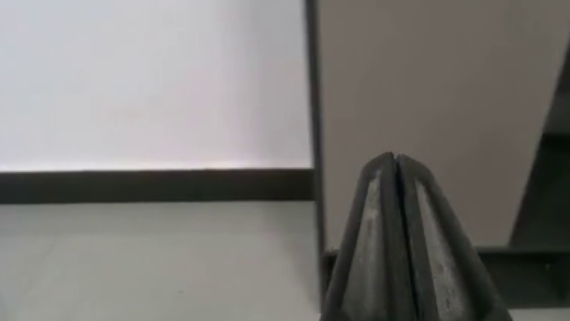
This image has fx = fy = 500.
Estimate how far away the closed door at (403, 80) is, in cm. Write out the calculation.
Real span ≈ 17.8 cm
Edge pixels: (319, 80), (557, 80)
Apparent span = 557 − 319 = 238 px
Depth = focal length × real span / apparent span = 500 × 17.8 / 238 = 37.4 cm
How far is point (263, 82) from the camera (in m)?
0.580
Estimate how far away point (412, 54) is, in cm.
35.1
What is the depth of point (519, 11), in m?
0.338
